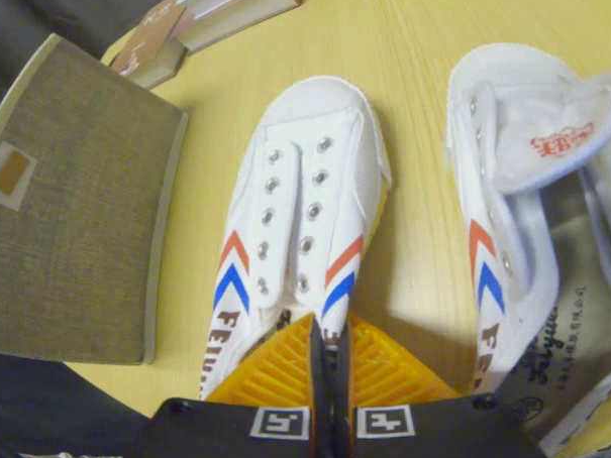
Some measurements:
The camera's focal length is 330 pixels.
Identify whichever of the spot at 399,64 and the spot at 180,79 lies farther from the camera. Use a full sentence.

Depth comparison of the spot at 399,64 and the spot at 180,79: the farther is the spot at 180,79.

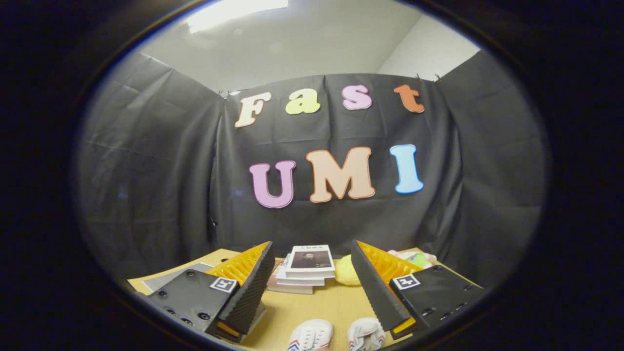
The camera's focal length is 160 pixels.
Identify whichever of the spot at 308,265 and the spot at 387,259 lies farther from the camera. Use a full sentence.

Depth comparison of the spot at 308,265 and the spot at 387,259: the farther is the spot at 308,265.

